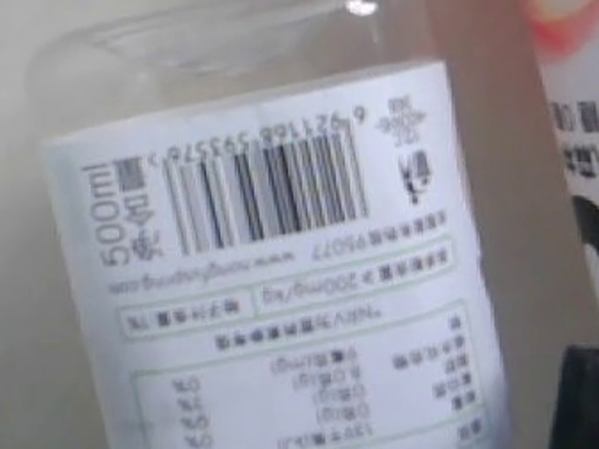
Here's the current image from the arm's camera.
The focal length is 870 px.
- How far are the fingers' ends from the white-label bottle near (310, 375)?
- 7 mm.
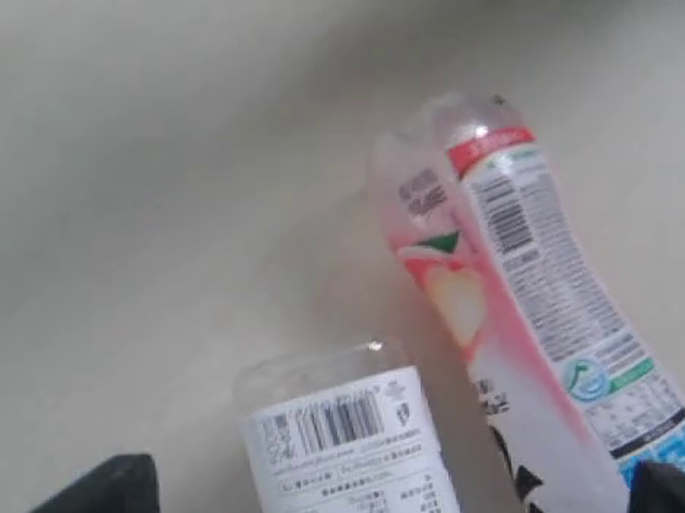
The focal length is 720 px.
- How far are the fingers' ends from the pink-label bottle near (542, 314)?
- 123 mm.
